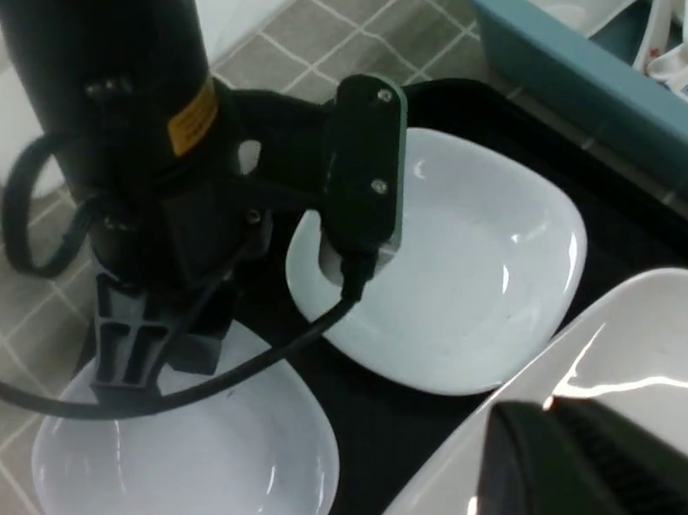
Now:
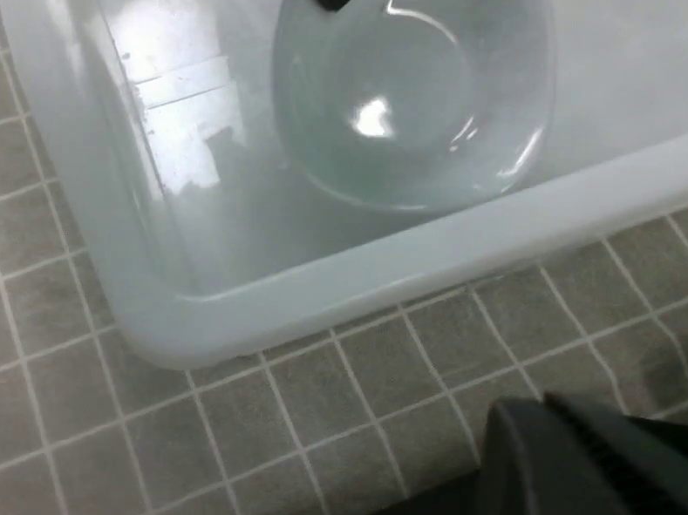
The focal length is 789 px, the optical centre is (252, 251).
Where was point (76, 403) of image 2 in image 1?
out of view
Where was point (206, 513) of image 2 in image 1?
[49, 320]
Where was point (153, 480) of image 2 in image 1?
out of view
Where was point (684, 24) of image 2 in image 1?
out of view
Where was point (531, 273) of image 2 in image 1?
[256, 39]
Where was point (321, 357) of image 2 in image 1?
hidden
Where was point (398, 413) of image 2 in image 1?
hidden
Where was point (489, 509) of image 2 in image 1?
on the gripper
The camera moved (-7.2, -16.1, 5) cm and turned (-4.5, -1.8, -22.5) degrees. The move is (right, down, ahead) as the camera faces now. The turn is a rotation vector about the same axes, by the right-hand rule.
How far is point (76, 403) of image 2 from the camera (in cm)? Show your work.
Same point in image 1: out of view, so can't triangulate
Depth ≈ 39.7 cm
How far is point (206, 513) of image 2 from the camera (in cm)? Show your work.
Same point in image 1: (49, 320)
Lens distortion: small
With the camera's turn undone = (49, 320) rotated by (4.5, 1.8, 22.5) degrees = (76, 182)
Shift in y = 182 - 513 = -331 px
Pixels from centre = 182 - 251 = -69 px
Depth = (focal length · move down - pixels from centre · move ahead) / shift = (789 · (-16.1) - (-69) · 5) / (-331) = (-12702.9 - (-345)) / (-331) = -12357.9 / (-331) = 37.3 cm
